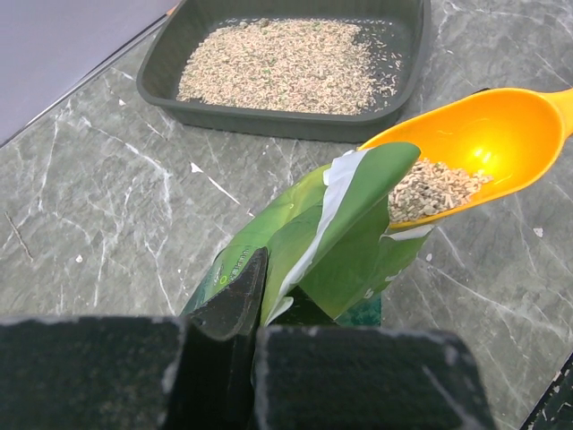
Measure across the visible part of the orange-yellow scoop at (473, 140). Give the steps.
Real size ≈ 5.9 cm
Edge pixels: (458, 101), (496, 198)
Size in pixels = √((496 − 458)² + (198 − 101)²) = 104 px
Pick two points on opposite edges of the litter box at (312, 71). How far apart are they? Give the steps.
Real size ≈ 35.0 cm
Edge pixels: (140, 71), (421, 71)
Size in pixels = 421 − 140 = 281 px
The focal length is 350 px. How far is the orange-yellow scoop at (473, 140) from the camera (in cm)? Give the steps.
Distance = focal length × real size ÷ size in pixels = 350 × 5.9 ÷ 104 = 19.9 cm
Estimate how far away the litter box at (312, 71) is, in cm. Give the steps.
Distance = focal length × real size ÷ size in pixels = 350 × 35.0 ÷ 281 = 43.6 cm
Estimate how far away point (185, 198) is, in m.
0.43
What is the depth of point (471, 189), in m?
0.20
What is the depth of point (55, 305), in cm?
39.9
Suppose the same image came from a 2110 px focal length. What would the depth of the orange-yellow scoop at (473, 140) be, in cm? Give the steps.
Distance = focal length × real size ÷ size in pixels = 2110 × 5.9 ÷ 104 = 119.7 cm
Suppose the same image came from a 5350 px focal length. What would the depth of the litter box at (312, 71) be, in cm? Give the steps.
Distance = focal length × real size ÷ size in pixels = 5350 × 35.0 ÷ 281 = 666.4 cm
